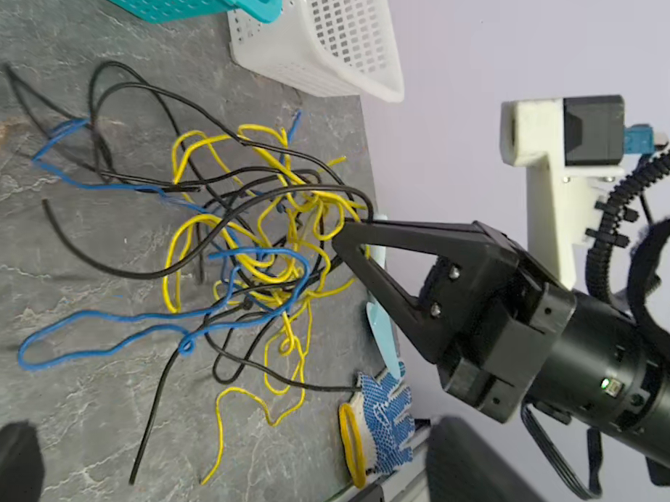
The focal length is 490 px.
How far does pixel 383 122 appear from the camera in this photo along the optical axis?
849 mm

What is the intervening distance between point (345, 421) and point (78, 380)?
1.108ft

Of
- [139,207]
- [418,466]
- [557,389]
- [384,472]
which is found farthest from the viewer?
[418,466]

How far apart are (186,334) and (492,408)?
7.97 inches

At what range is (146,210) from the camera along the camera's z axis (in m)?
0.341

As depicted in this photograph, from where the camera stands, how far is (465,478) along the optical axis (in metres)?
0.093

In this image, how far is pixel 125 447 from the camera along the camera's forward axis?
30.4 cm

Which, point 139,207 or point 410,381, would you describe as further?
point 410,381

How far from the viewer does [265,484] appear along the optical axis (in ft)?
1.414

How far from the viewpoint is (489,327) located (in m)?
0.260

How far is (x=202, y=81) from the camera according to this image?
0.422 meters

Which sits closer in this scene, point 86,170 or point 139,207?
point 86,170

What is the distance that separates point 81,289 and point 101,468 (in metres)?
0.099

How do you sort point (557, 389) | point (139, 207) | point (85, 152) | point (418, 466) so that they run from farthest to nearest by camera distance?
1. point (418, 466)
2. point (139, 207)
3. point (85, 152)
4. point (557, 389)

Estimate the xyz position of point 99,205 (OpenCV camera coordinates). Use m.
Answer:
(-0.156, -0.027, 0.302)

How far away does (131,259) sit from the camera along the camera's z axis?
12.74 inches

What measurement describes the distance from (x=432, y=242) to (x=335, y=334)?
0.333 m

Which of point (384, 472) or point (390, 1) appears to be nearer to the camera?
point (384, 472)

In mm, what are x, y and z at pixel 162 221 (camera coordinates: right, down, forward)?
(-130, -20, 356)

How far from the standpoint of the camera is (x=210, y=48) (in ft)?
1.446

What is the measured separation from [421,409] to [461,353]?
585 mm

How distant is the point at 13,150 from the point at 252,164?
254 millimetres

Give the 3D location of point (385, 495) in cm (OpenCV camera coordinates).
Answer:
(4.8, 25.7, 63.8)
